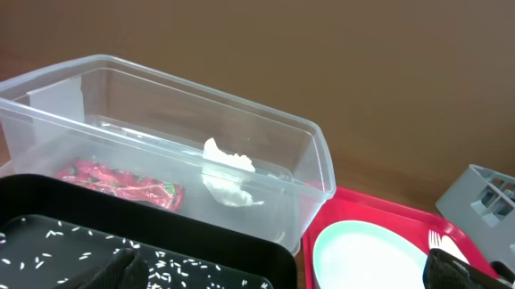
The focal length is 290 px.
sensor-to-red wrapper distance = 12.4 inches
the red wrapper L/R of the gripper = left
